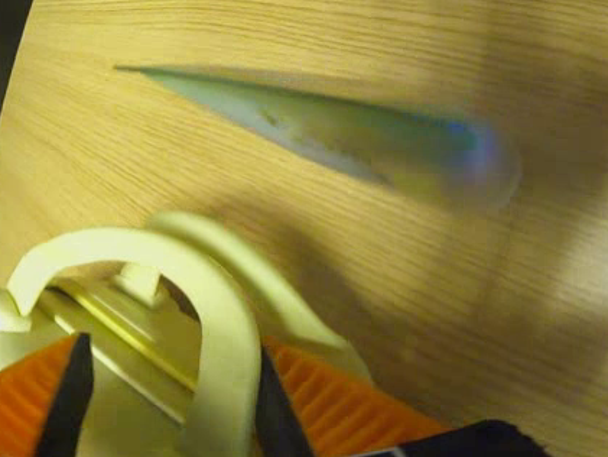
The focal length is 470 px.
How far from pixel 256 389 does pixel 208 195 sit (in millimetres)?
171

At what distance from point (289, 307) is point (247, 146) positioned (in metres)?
0.128

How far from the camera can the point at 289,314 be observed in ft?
0.569

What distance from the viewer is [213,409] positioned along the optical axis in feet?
0.440

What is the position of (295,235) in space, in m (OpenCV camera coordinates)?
(-0.004, 0.004, 0.248)

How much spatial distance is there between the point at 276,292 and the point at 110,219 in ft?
0.713

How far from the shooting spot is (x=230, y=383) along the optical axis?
0.448 feet

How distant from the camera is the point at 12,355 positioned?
0.558ft

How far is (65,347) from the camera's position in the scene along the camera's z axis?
13.4 centimetres

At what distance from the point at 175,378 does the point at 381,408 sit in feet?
0.301

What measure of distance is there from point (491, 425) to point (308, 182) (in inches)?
6.79

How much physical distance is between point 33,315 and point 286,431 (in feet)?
0.508

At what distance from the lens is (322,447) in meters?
0.100

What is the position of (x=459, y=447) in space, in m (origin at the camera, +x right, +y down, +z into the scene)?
(0.040, 0.058, 0.092)

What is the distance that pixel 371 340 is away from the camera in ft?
0.737

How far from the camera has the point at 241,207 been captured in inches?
10.47

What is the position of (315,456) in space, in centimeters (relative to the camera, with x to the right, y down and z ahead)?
(0.7, 6.0, 9.6)

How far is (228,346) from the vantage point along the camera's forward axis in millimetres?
142
